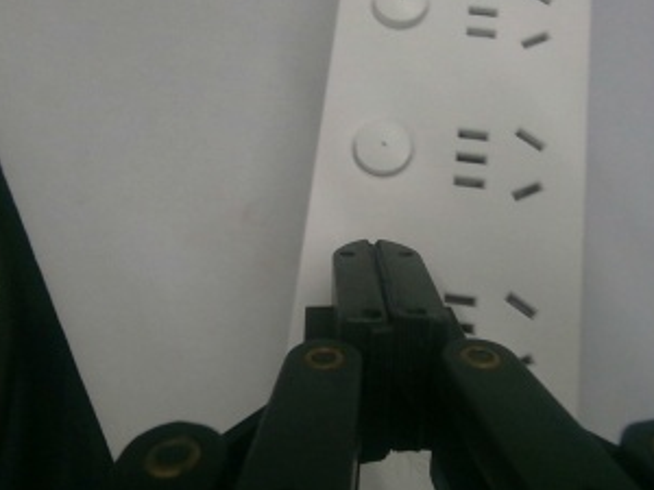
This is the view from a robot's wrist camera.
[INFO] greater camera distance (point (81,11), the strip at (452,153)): point (81,11)
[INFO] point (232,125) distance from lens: 15.6cm
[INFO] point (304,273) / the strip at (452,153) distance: 5.2cm
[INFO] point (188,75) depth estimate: 16.0cm
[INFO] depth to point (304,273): 9.7cm
